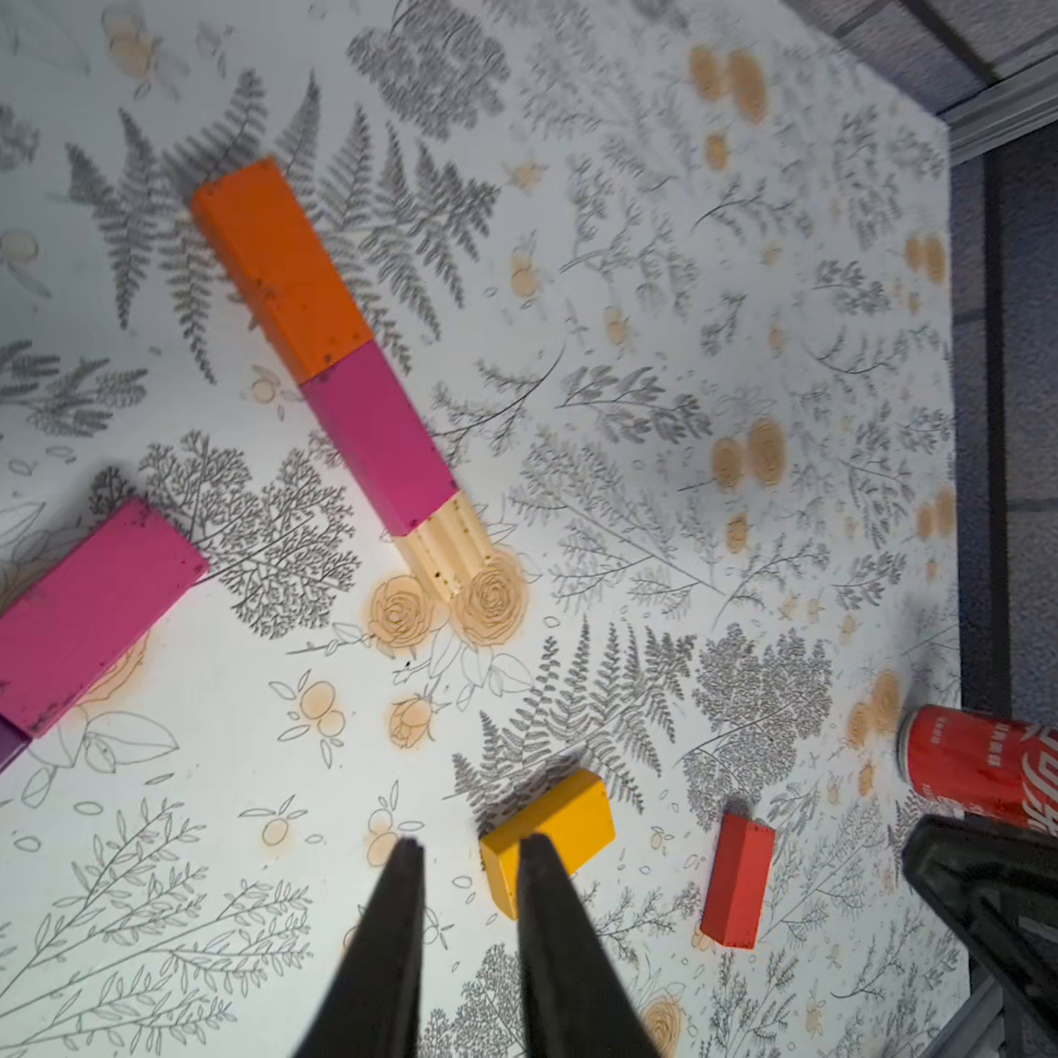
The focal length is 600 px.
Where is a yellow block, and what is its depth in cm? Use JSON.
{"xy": [569, 813], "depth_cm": 25.4}
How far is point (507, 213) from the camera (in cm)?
25.9
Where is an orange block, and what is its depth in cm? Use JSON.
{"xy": [246, 211], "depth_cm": 18.6}
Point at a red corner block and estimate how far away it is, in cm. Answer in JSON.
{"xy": [746, 839], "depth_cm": 32.3}
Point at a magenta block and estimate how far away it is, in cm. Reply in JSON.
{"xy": [87, 611], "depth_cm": 16.2}
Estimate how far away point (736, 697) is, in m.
0.343
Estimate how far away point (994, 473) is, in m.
0.551
